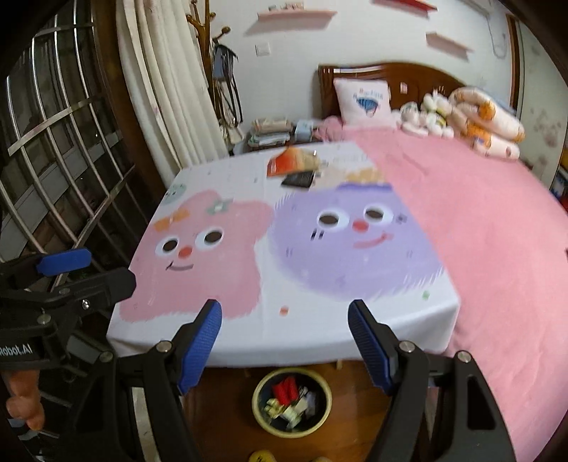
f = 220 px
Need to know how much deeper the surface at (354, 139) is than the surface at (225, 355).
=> 70.8cm
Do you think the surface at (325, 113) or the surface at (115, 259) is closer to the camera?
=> the surface at (115, 259)
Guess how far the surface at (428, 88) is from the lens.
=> 106.0cm
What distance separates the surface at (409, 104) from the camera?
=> 116.4cm
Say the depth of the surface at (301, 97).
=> 128.5cm
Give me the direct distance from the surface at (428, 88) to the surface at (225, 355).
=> 197.0cm
